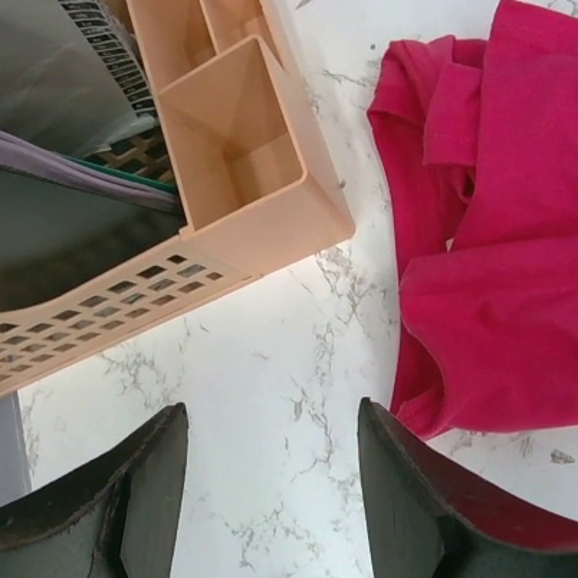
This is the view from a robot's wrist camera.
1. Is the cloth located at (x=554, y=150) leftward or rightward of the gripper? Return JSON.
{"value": "right"}
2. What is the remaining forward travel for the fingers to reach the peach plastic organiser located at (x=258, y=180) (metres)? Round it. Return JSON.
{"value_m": 0.23}
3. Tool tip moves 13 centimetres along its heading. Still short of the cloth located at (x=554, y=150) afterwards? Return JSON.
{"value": true}
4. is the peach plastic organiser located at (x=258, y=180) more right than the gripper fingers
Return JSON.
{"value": false}
